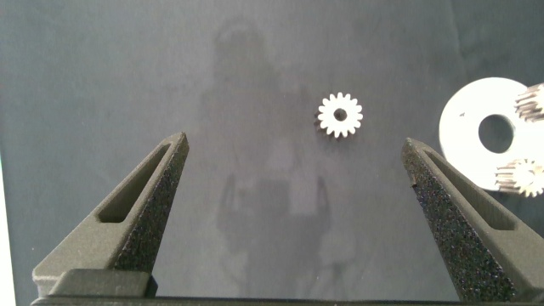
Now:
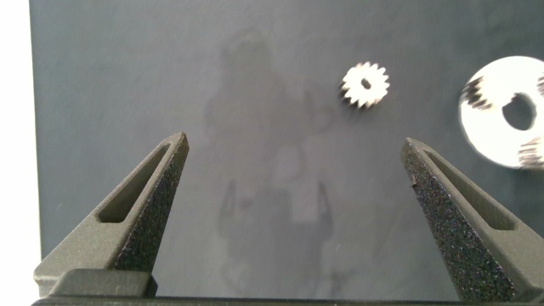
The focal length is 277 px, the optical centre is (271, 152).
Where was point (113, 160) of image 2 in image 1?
[86, 199]
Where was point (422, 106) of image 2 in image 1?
[399, 132]
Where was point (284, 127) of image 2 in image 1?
[259, 159]
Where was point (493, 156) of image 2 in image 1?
[471, 181]
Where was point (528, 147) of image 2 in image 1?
[504, 171]
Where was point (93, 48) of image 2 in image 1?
[60, 84]
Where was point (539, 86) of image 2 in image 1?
[517, 107]
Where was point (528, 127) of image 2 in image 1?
[504, 150]
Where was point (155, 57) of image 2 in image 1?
[124, 91]
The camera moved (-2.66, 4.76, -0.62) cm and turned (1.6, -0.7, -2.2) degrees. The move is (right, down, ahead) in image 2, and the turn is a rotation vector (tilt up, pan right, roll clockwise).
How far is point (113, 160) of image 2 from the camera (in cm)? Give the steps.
Match in image 1: (86, 199)
Lens distortion: small
Corrected for the turn = (86, 199) rotated by (-1.6, 0.7, 2.2) degrees = (88, 200)
Shift in y = 200 - 160 = 40 px
Pixels from centre = 200 - 152 = 48 px
Depth = (focal length * move down - pixels from centre * move ahead) / shift = (277 * 4.76 - 48 * (-0.62)) / 40 = (1318.52 - (-29.76)) / 40 = 1348.28 / 40 = 33.7 cm
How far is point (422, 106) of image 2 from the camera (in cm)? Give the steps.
Match in image 1: (399, 132)
Lens distortion: small
Corrected for the turn = (399, 132) rotated by (-1.6, 0.7, 2.2) degrees = (403, 145)
Shift in y = 145 - 106 = 39 px
Pixels from centre = 145 - 152 = -7 px
Depth = (focal length * move down - pixels from centre * move ahead) / shift = (277 * 4.76 - (-7) * (-0.62)) / 39 = (1318.52 - 4.34) / 39 = 1314.18 / 39 = 33.7 cm
